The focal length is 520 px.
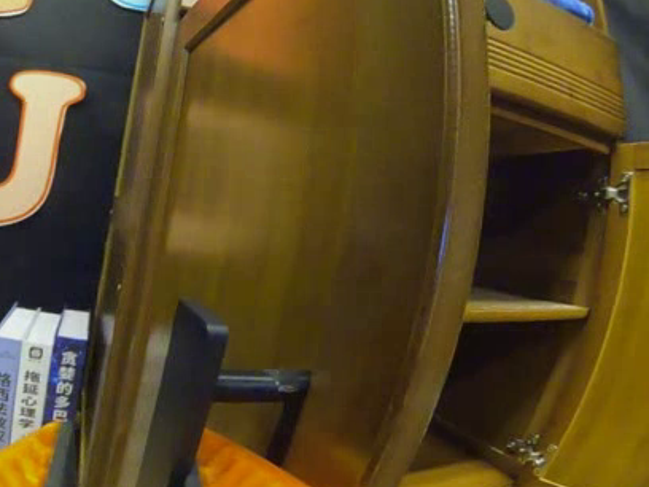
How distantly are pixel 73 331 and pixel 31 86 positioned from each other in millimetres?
508

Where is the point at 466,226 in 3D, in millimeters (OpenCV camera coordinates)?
(37, -4, 127)

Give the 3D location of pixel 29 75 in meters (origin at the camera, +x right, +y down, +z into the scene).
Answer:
(-0.484, -0.322, 0.705)

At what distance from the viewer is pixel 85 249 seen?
2.621ft

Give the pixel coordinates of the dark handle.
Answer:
[166, 435]

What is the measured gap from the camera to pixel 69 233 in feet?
2.572

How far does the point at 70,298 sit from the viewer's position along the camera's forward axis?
80.8 centimetres

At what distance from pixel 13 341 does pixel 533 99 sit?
1.972 ft

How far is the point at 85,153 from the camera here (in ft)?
2.523

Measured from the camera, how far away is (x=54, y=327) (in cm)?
55.8

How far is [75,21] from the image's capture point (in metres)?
0.726

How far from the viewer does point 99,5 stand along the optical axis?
0.740 meters

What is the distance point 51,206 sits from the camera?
0.764 m

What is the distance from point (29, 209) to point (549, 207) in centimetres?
81.6

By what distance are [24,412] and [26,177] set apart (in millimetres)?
474
